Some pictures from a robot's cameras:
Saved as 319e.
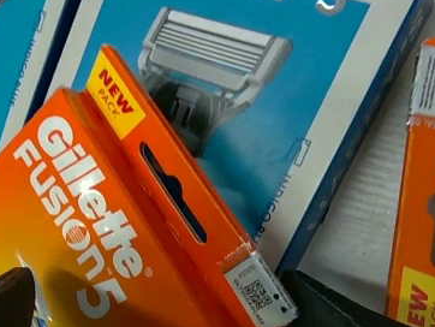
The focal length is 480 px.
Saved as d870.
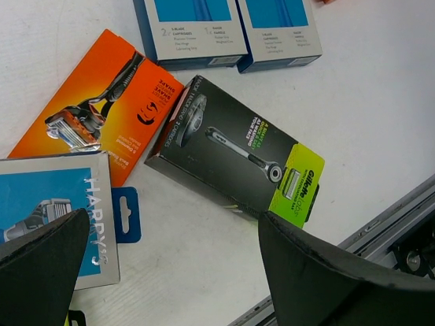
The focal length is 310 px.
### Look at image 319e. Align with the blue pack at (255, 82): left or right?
right

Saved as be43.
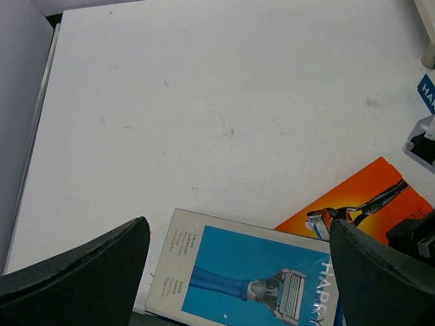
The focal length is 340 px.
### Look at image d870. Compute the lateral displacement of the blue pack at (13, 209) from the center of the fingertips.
left by 130 millimeters

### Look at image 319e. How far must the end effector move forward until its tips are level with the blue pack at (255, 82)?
approx. 46 millimeters

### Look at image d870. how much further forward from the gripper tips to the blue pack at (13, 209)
approx. 51 millimeters

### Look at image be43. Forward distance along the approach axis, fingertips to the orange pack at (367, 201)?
approx. 149 millimeters

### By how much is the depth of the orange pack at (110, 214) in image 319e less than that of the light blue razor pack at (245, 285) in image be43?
195 millimeters

